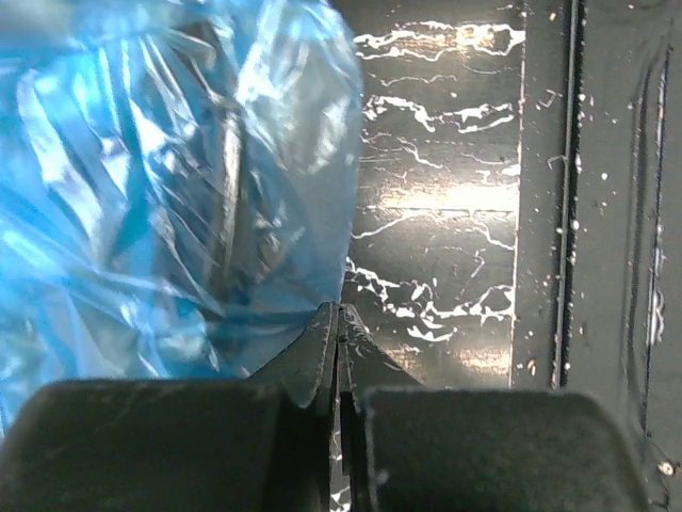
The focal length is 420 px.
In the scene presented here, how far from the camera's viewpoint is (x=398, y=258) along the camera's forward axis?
34.6 cm

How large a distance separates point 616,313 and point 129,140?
369 mm

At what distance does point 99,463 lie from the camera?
30 millimetres

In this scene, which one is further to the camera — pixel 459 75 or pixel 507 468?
pixel 459 75

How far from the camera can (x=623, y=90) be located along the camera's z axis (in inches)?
12.54

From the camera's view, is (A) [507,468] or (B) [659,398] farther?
(B) [659,398]

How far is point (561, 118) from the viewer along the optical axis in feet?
1.083

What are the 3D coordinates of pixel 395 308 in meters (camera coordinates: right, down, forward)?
(0.045, 0.041, 0.348)

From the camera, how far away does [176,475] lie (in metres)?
0.030

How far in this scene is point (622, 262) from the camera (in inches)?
12.78

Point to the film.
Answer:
[160, 181]

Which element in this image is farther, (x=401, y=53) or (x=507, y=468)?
(x=401, y=53)

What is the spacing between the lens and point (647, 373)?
325mm

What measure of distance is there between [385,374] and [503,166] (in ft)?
0.965

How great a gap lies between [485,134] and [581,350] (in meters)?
0.190

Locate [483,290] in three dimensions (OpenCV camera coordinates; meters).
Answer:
(0.115, 0.025, 0.340)

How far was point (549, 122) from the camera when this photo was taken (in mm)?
331

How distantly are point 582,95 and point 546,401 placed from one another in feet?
1.201
